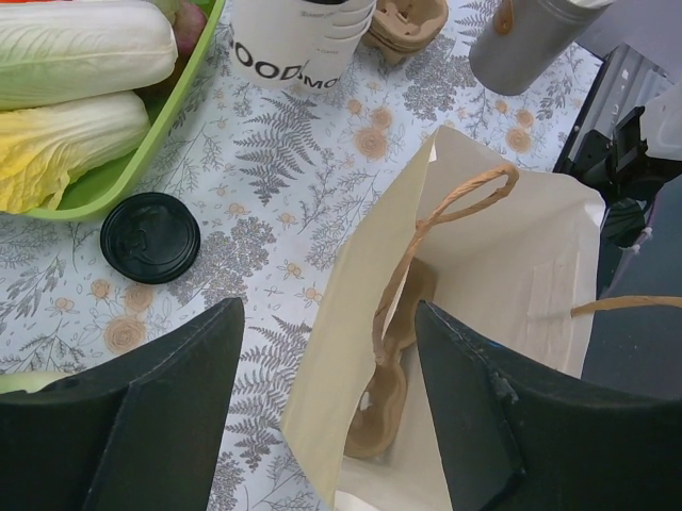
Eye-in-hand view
Prompt: To push the brown paper bag located at (513, 265) off the farther of the photo's left and right edges, which side of it do I poke, right or left?
Response: right

Prompt: To tow the lid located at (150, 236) farther from the brown pulp cup carrier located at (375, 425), which way should the robot drag it, right or left?
Response: left

Prompt: A mislabeled point sits on the lid although it was supposed to mark the brown pulp cup carrier. Is the mistake an offset to the right or left?
Response: left

